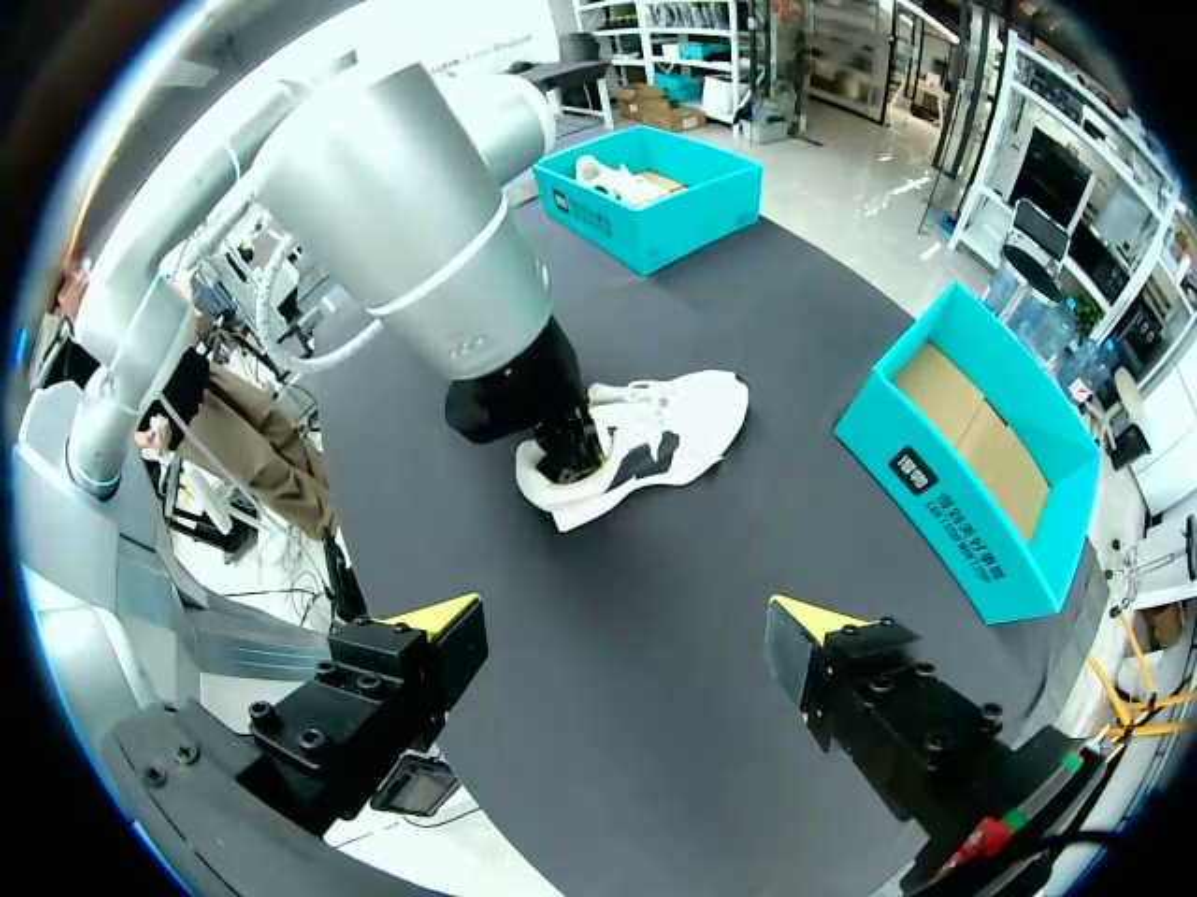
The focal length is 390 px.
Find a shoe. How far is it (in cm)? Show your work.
Pixel: (666, 430)
Opposite edges: (613, 388), (652, 485)
Apparent size = sqrt((652 - 613)**2 + (485 - 388)**2) = 105 px
Actual size ~ 11.6 cm
Depth = focal length * actual size / apparent size = 390 * 11.6 / 105 = 43.1 cm
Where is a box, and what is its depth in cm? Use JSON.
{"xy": [966, 430], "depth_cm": 42.8}
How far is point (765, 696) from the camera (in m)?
0.354
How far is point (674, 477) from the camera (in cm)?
45.0
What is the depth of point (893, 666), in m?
0.062
